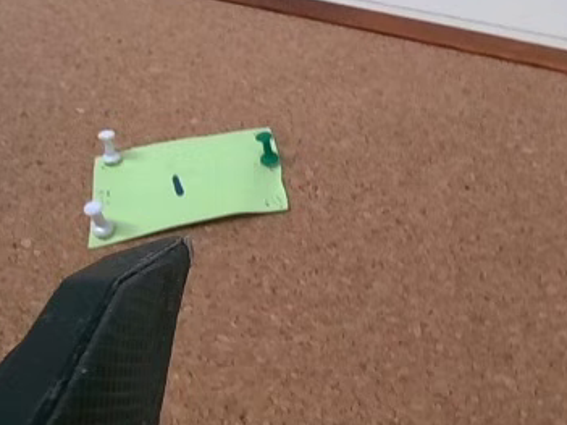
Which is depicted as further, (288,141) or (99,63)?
(99,63)

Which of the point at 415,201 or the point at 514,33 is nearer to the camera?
the point at 415,201

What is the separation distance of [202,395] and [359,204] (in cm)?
9.2

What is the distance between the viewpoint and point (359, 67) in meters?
0.305

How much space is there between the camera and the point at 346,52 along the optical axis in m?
0.313

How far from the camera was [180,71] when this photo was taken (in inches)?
12.20

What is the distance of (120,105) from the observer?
294 mm

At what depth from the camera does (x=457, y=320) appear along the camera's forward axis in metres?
0.205

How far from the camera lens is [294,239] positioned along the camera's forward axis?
234mm

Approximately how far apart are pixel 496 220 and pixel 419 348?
0.209ft

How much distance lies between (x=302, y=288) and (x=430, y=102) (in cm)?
11.6

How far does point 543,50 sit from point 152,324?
276mm

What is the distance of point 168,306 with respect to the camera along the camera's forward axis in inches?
3.71

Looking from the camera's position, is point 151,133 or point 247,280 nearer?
point 247,280

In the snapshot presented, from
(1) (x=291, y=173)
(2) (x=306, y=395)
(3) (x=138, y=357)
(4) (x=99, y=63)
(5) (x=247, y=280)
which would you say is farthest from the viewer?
(4) (x=99, y=63)

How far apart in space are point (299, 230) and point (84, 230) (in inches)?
3.14

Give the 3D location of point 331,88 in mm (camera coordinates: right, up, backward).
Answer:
(23, 58, -295)

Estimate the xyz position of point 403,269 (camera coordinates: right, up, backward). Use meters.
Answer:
(0.042, -0.020, -0.221)

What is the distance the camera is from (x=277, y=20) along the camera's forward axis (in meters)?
0.339

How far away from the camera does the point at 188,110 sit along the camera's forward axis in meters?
0.290

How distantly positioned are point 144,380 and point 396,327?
0.135 metres

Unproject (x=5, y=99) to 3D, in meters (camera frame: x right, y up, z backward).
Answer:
(-0.127, 0.052, -0.304)

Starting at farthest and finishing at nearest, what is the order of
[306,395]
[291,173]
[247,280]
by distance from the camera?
[291,173] → [247,280] → [306,395]
